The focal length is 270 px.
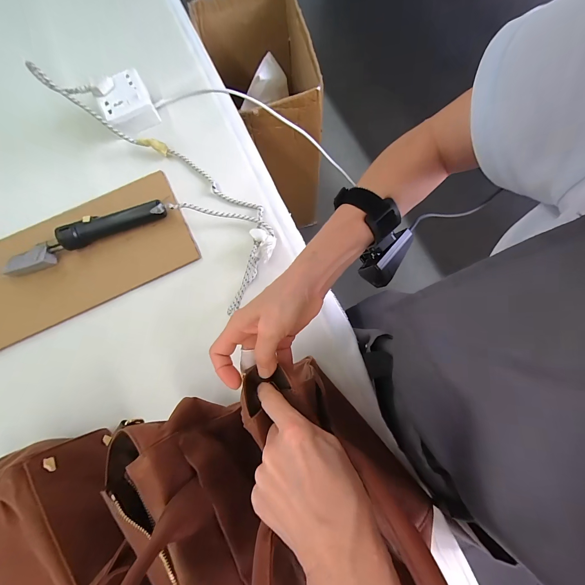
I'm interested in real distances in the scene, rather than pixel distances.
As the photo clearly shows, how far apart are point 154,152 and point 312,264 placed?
432 mm

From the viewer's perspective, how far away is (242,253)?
0.451 m

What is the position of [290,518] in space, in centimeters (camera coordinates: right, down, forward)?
(-0.1, 14.0, 17.0)

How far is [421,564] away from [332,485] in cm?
5.6

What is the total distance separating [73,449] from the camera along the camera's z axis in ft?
1.051

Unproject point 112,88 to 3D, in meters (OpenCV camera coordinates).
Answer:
(-0.320, -0.362, 0.488)

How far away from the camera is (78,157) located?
0.541 m

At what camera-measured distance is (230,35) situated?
0.916 meters

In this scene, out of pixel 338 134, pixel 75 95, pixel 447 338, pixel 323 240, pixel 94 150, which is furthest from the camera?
pixel 338 134

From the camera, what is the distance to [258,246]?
0.427 metres

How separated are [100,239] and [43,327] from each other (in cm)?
16.0

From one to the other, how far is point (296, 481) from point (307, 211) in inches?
51.12

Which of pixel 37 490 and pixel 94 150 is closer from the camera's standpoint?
pixel 37 490

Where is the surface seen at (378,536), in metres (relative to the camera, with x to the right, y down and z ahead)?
(0.051, 0.144, 0.162)

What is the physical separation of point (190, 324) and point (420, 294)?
0.336 metres

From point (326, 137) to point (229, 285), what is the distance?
1102 millimetres

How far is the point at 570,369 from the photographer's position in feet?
0.407

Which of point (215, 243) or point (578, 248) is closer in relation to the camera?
point (578, 248)

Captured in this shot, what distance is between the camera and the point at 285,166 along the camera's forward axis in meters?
1.024

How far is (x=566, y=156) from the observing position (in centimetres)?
15.4

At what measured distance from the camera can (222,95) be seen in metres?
0.555

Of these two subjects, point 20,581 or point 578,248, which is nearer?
point 578,248

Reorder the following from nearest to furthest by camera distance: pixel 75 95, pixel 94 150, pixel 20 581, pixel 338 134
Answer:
1. pixel 20 581
2. pixel 75 95
3. pixel 94 150
4. pixel 338 134
